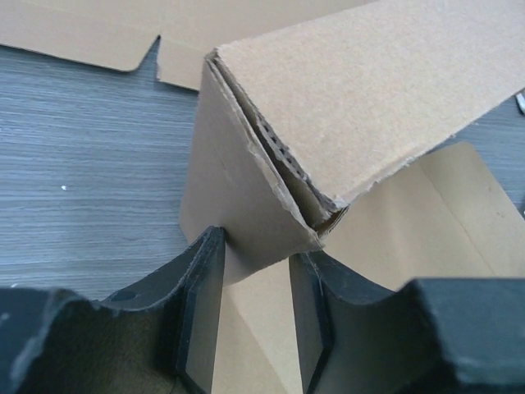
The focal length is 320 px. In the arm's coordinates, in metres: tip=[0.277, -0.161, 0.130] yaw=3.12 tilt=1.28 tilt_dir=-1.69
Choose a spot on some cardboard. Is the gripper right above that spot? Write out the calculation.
Cardboard: at (107, 33)
Spot straight below the gripper: (256, 238)
Gap right in the picture ≈ -0.107 m
Gap up in the picture ≈ 0.205 m
Picture right, in the arm's axes = (cos(yaw), sin(yaw)) = (cos(3.12), sin(3.12)) = (-1.000, 0.022)
Picture up, in the arm's axes = (-sin(yaw), cos(yaw)) = (-0.022, -1.000)
Move = gap right × picture right + gap up × picture up = -0.107 × (-1.000, 0.022) + 0.205 × (-0.022, -1.000) = (0.102, -0.207) m
New position = tip + move = (0.277, -0.161) + (0.102, -0.207) = (0.379, -0.368) m
Length of the move = √(0.102² + (-0.207)²) = 0.231 m
Lined up (within 0.02 m)? 0.231 ≥ 0.02, so no
